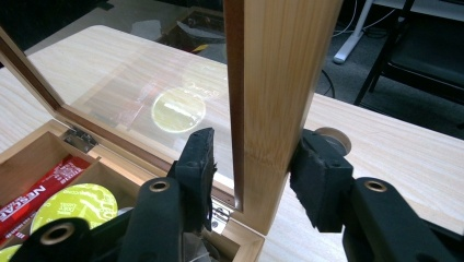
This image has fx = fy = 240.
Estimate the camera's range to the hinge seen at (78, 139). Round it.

Somewhere near 8 in.

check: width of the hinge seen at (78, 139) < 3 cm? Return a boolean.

True

